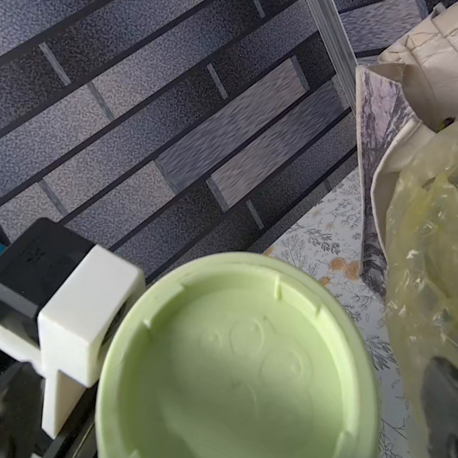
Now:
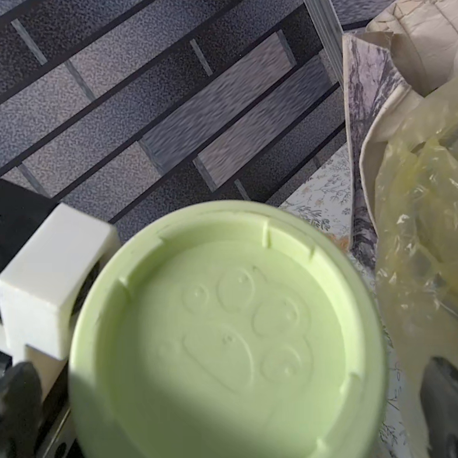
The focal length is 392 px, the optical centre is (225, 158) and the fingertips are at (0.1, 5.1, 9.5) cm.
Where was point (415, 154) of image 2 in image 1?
[425, 189]
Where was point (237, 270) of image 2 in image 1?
[249, 319]
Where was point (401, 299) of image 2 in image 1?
[409, 331]
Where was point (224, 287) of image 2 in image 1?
[236, 335]
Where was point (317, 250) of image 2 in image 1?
[322, 308]
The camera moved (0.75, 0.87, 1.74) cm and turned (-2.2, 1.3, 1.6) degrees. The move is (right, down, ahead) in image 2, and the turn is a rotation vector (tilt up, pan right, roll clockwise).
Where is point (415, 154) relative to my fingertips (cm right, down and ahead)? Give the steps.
Same point in image 1: (425, 189)
Lens distortion: small, but non-square pixels can throw off triangulation
Depth ≈ 27.0 cm
Right of the camera = (x - centre x) * depth / focal length = (415 - 225) * 27.0 / 392 = 13.1 cm
Down from the camera = (y - centre y) * depth / focal length = (154 - 158) * 27.0 / 392 = -0.3 cm
From the fingertips = (right, down, depth) - fingertips = (13.1, -0.3, 27.0) - (0.1, 5.1, 9.5) = (13.0, -5.4, 17.5) cm
Between the fingers? no
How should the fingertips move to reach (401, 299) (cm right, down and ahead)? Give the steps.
Same point in image 1: (409, 331)
Lens distortion: small
Without the rotation = (409, 331) rotated by (2.2, -1.3, -1.6) degrees = (400, 307)
Disparity in y = 307 - 299 = 8 px, too small to triangulate
Depth ≈ 18.1 cm
Right of the camera ≈ 8.1 cm
Down from the camera ≈ 6.1 cm
From the fingertips = (right, down, depth) - fingertips = (8.1, 6.1, 18.1) - (0.1, 5.1, 9.5) = (8.0, 1.0, 8.6) cm
Between the fingers? no
